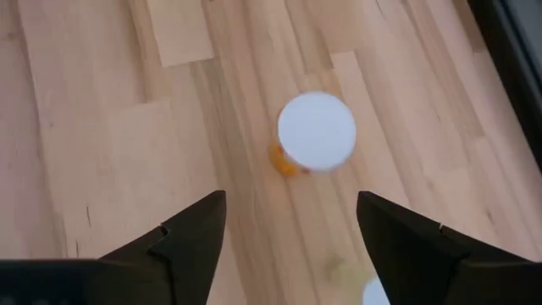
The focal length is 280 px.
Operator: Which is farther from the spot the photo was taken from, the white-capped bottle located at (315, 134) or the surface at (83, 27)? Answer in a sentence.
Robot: Of the white-capped bottle located at (315, 134) and the surface at (83, 27), the more distant from the viewpoint is the surface at (83, 27).
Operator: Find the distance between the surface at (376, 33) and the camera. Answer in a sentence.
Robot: The depth at the surface at (376, 33) is 24.9 centimeters.
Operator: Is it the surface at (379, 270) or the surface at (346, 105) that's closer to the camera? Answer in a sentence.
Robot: Between the surface at (346, 105) and the surface at (379, 270), the nearer to the camera turns out to be the surface at (379, 270).
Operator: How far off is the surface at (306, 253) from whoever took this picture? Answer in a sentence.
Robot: The surface at (306, 253) appears at a camera distance of 20.6 centimeters.
